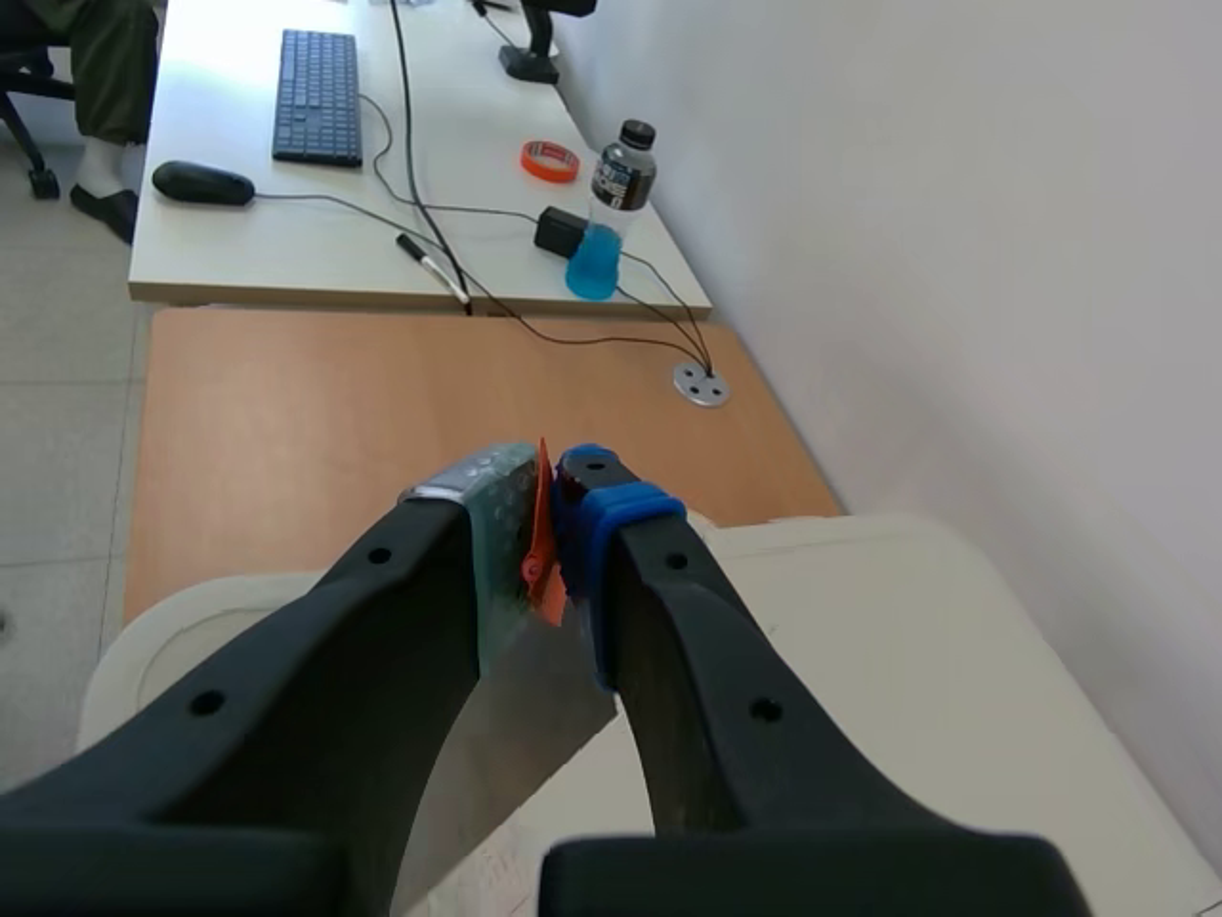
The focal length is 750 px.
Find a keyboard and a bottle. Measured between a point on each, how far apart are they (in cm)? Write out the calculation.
Keyboard: pixel (319, 92), depth ≈ 107.7 cm
Bottle: pixel (621, 170), depth ≈ 83.9 cm
Difference in the image plane ≈ 48.7 cm
Depth difference = 107.7 − 83.9 = 23.8 cm
Total distance = √(difference in the image plane² + depth difference²) = √(48.7² + 23.8²) = 54.2 cm
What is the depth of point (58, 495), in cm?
127.8
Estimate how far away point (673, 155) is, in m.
1.144
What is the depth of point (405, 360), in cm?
80.1
